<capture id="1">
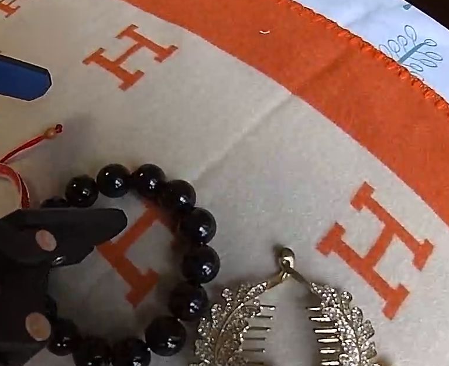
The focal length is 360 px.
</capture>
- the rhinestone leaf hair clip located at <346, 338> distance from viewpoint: 12.7 centimeters.
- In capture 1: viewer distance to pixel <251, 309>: 13.3 centimeters.
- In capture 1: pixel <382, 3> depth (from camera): 24.3 centimeters.
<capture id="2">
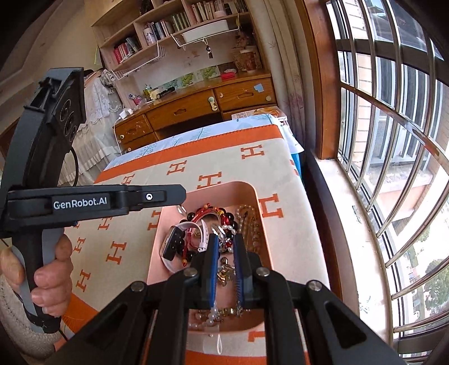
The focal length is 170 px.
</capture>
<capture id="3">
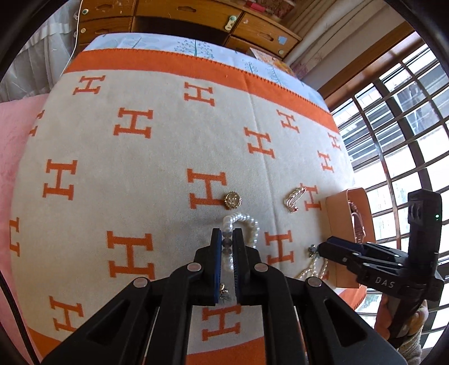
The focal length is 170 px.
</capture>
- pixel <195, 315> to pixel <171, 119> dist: 22.5 centimeters.
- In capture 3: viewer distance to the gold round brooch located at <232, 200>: 19.2 centimeters.
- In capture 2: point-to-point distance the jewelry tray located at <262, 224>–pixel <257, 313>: 8.8 centimeters.
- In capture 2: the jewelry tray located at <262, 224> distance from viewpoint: 16.4 centimeters.
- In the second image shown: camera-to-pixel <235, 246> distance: 10.6 centimeters.
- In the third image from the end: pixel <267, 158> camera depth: 16.7 centimeters.
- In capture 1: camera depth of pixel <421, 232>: 15.0 centimeters.
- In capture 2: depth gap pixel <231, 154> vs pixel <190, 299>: 28.9 centimeters.
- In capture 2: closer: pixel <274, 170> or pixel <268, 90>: Pixel <274, 170>.
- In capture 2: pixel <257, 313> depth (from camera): 12.8 centimeters.
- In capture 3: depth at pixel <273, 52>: 68.5 centimeters.
